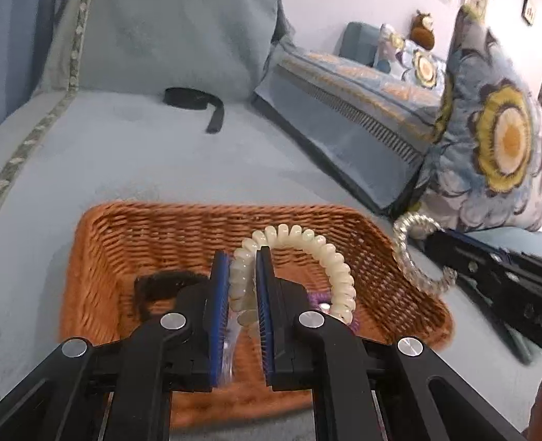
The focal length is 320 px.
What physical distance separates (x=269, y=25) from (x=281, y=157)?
2.184 ft

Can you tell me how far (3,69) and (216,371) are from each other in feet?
2.76

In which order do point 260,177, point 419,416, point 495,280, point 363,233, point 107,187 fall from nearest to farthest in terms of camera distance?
point 419,416 → point 495,280 → point 363,233 → point 107,187 → point 260,177

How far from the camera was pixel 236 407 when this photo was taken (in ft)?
0.48

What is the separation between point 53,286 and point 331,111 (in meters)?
0.68

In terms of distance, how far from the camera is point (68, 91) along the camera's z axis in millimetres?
780

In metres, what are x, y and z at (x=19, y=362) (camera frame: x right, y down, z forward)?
(-0.179, 0.114, 0.164)

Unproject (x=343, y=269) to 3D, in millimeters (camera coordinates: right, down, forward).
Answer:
(31, 21, 134)

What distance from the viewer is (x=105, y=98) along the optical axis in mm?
769

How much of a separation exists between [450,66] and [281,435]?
52.8 centimetres

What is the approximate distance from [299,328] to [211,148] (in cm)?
56.0

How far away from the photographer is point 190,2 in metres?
0.84

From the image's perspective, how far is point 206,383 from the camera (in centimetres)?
6.7

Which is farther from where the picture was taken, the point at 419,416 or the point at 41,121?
the point at 41,121

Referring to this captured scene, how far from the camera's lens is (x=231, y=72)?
0.99 meters

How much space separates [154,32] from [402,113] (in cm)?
79.0

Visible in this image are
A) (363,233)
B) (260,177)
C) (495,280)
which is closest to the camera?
(495,280)

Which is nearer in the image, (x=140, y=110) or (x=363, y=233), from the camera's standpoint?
(x=363, y=233)

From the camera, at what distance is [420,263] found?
44.8 cm

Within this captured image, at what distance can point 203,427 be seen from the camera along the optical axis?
18.1 cm

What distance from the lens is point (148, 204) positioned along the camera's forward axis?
0.27 meters

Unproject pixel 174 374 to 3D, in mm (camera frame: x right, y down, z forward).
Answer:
(-21, 36, 65)

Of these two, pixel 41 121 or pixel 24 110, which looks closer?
pixel 41 121
